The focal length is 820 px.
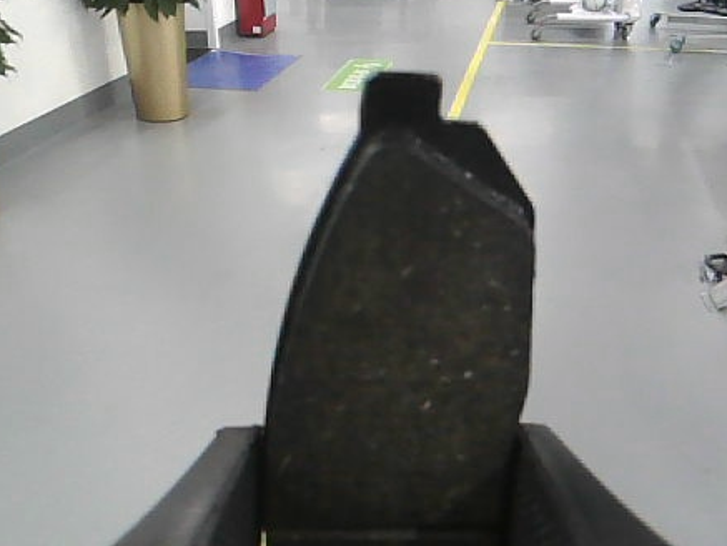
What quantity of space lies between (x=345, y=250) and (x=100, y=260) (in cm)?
260.5

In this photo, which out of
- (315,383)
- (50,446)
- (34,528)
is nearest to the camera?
(315,383)

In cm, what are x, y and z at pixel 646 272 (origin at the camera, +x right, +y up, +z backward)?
(86.6, 0.2, -250.2)

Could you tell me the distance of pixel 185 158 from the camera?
3.423 metres

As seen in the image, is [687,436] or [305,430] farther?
[687,436]

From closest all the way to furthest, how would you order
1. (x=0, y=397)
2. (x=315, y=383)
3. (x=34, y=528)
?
(x=315, y=383) < (x=34, y=528) < (x=0, y=397)

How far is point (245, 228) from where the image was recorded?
2793 millimetres

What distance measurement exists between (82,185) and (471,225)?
3254 mm

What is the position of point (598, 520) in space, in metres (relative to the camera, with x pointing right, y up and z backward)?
(0.025, -0.027, -0.088)

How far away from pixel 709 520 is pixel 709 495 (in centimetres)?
7.3

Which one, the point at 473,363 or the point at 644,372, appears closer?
the point at 473,363

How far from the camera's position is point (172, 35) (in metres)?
3.743

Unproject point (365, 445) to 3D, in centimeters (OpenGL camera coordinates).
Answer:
(0.0, -2.4, -11.4)

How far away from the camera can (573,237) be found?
2726 millimetres

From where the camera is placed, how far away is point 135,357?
209.3 centimetres

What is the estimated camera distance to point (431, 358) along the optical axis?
4.49 inches

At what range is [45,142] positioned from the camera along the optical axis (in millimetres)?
3607

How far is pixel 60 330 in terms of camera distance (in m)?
2.213

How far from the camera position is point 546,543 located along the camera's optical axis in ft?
0.306

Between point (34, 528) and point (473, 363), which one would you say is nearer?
point (473, 363)

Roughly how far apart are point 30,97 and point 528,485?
3.686 metres

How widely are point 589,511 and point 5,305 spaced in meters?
2.471

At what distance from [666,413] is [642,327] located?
39.3 cm
